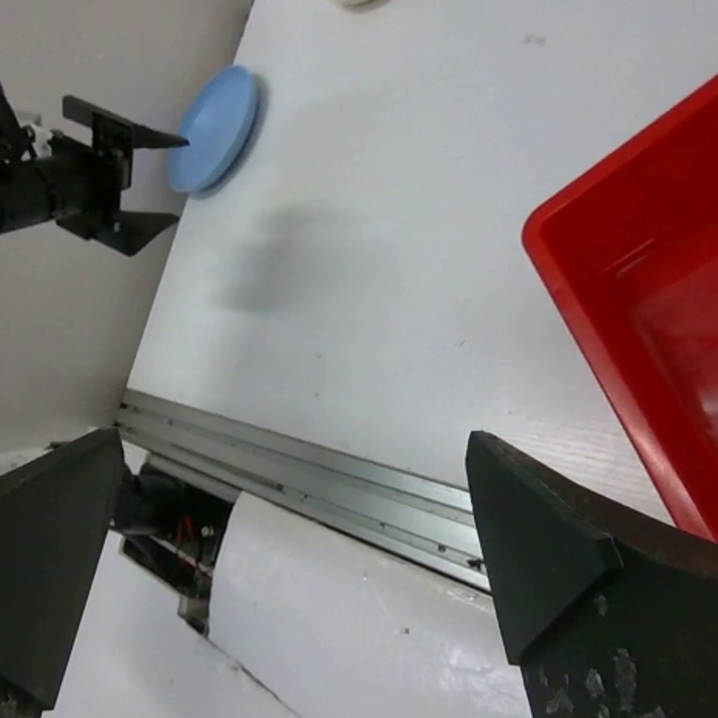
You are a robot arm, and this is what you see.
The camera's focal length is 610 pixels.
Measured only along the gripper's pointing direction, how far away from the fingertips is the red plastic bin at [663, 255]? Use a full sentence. Along where the gripper points, the separation between its tips and the red plastic bin at [663, 255] is 0.215 m.
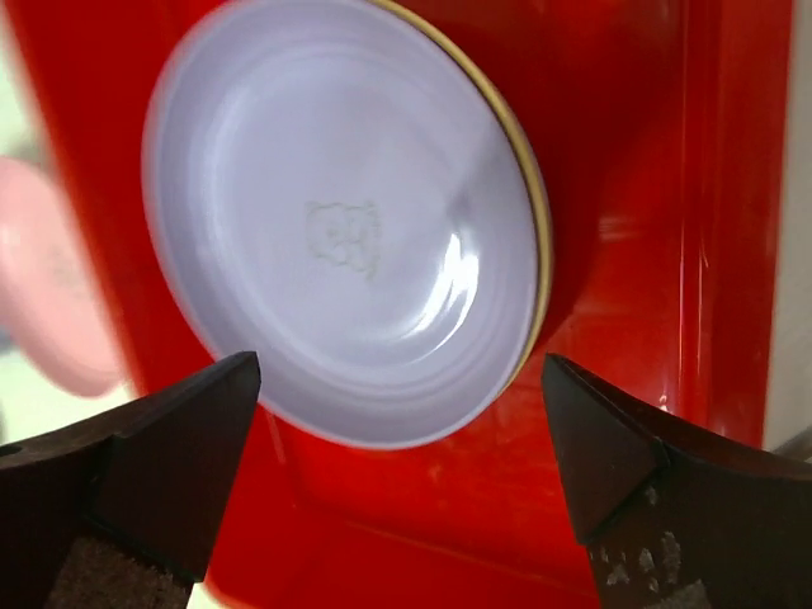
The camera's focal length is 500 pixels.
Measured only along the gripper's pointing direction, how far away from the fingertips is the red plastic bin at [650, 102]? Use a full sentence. Along where the gripper points, the separation between its tips and the red plastic bin at [650, 102] is 0.095 m.
